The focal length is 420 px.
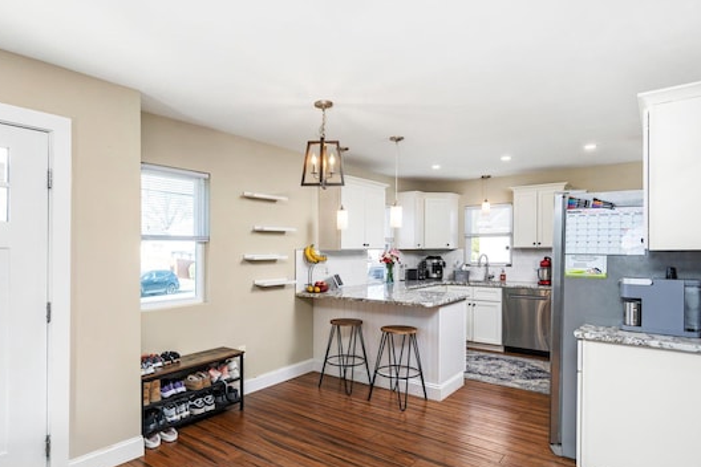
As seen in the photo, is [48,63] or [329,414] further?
[329,414]

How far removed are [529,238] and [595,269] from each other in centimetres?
355

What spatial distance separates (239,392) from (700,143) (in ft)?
12.2

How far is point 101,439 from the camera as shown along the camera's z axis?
2.66m

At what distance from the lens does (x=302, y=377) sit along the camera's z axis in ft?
15.3

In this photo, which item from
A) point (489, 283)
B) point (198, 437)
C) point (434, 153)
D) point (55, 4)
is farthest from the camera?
point (489, 283)

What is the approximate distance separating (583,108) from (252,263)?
10.5 ft

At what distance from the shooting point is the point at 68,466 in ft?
8.15

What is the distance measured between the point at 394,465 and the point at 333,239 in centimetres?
270

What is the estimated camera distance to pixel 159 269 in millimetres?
3588

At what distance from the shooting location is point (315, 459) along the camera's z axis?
9.18 feet

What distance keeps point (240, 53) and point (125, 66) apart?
2.50ft

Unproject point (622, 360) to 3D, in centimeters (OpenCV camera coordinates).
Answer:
(153, 72, 240)

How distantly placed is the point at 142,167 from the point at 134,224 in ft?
2.35

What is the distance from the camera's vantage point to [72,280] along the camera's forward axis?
2.57 m

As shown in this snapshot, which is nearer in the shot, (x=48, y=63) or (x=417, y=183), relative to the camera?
(x=48, y=63)

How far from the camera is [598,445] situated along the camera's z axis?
2.46 m

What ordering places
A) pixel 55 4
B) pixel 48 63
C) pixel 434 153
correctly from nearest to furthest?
pixel 55 4, pixel 48 63, pixel 434 153

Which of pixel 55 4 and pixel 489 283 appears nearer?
pixel 55 4

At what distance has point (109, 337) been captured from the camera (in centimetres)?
273

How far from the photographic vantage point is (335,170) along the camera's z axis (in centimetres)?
329

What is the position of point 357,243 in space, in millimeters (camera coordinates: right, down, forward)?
(86, 128, 5174)

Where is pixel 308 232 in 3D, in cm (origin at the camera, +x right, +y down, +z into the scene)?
(-49, 0, 495)
